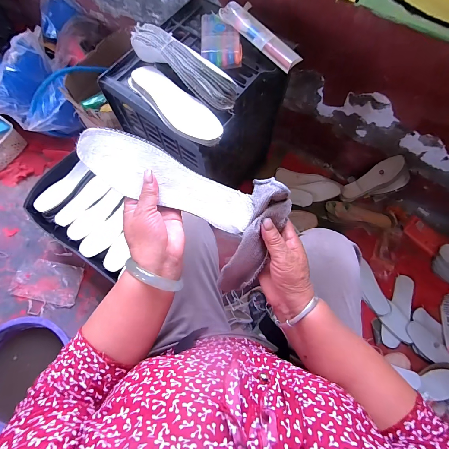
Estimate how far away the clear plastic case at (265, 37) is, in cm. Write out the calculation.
Edge pixels: (224, 7), (294, 65)
Real size ≈ 18.9 cm
Size in the image = sqrt((294 - 224)^2 + (65 - 7)^2) = 91 px
Focal length ≈ 250 px
Depth = focal length * real size / size in the image = 250 * 18.9 / 91 = 51.9 cm
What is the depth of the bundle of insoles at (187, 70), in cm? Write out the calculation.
Edge pixels: (131, 31), (234, 102)
Real size ≈ 23.6 cm
Size in the image = sqrt((234 - 131)^2 + (102 - 31)^2) = 125 px
Depth = focal length * real size / size in the image = 250 * 23.6 / 125 = 47.2 cm
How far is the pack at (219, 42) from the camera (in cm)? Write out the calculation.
Edge pixels: (218, 15), (218, 67)
Real size ≈ 11.0 cm
Size in the image = 67 - 15 = 52 px
Depth = focal length * real size / size in the image = 250 * 11.0 / 52 = 52.9 cm
